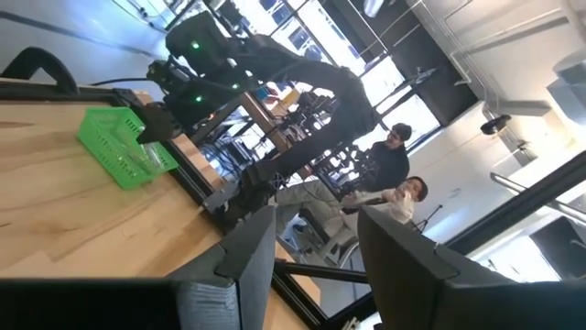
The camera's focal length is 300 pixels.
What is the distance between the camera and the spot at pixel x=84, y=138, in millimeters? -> 499mm.
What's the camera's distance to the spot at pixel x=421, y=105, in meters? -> 4.418m.
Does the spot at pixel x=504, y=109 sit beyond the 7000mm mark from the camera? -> Nope.
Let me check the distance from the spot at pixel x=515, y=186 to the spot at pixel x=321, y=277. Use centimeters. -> 410.4cm.
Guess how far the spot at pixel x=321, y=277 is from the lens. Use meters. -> 0.672m.
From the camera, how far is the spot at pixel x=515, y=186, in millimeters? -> 3730mm.
